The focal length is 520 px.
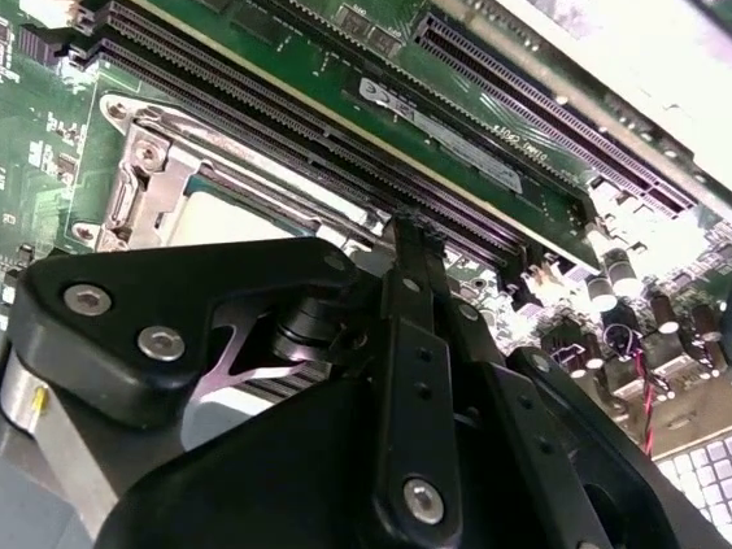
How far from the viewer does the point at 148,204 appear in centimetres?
16.1

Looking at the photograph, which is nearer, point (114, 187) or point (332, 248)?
point (332, 248)

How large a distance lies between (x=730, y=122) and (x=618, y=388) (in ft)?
0.498

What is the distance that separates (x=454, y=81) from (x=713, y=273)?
10.9 centimetres

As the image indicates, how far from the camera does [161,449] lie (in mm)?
70

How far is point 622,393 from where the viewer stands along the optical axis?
0.627ft

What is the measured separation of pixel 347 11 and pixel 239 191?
6.2 centimetres

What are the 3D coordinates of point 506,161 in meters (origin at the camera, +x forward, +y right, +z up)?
(0.138, 0.038, 0.030)

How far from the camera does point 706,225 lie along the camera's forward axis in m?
0.154

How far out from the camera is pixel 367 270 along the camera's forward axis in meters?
0.128

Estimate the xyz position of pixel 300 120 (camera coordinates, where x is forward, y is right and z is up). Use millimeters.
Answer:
(139, -18, 41)

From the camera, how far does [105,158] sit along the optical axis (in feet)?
0.521

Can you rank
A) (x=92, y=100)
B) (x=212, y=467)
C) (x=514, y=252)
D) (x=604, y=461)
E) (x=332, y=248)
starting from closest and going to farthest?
(x=212, y=467), (x=604, y=461), (x=332, y=248), (x=92, y=100), (x=514, y=252)

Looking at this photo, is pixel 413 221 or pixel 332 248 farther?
pixel 413 221

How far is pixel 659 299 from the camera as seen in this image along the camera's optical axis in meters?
0.175

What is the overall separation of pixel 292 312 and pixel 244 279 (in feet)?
0.053

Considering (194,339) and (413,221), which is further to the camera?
(413,221)

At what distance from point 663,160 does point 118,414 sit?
7.8 cm

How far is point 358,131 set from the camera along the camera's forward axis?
107 mm

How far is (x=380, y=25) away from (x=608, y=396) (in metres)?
0.155

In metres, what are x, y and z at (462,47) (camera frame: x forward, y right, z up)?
(0.115, 0.022, 0.051)

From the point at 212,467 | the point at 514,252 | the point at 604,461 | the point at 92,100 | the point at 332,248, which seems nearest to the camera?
the point at 212,467

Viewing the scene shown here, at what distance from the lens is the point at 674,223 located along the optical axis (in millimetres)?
155
